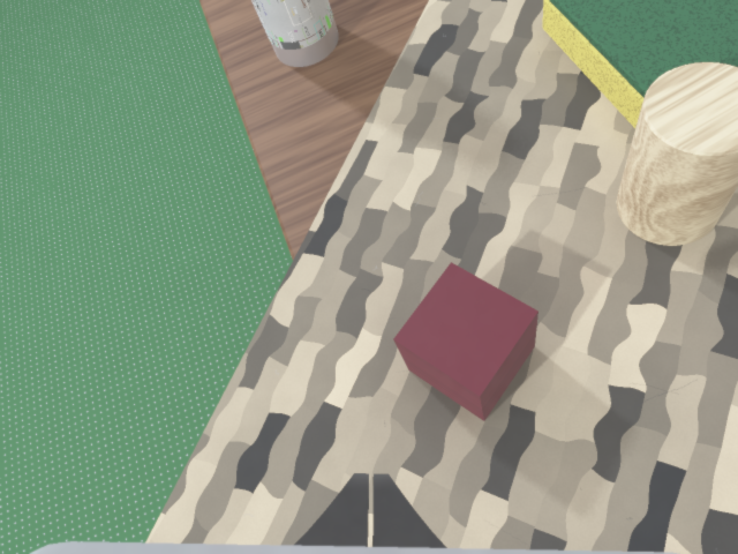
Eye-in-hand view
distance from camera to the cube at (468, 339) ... 0.24 m.
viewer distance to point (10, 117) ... 1.93 m.
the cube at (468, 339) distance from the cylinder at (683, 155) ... 0.11 m.
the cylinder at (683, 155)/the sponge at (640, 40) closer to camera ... The cylinder.
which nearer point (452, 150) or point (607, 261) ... Point (607, 261).
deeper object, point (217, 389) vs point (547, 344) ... Point (217, 389).
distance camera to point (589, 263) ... 0.29 m.
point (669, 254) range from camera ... 0.29 m.
